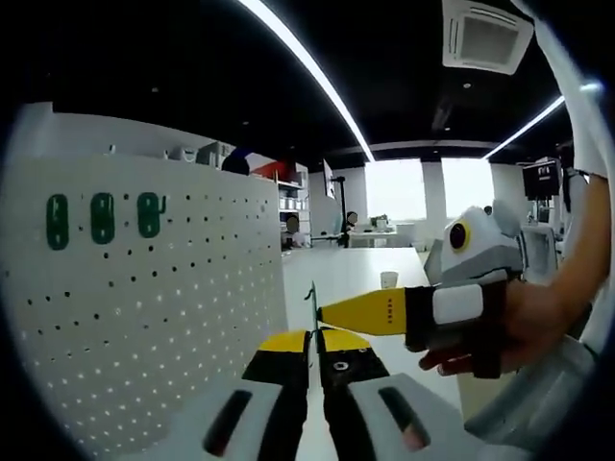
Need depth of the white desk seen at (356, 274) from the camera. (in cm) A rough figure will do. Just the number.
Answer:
104
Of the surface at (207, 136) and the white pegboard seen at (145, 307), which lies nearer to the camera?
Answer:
white pegboard seen at (145, 307)
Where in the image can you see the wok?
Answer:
No wok in this image.
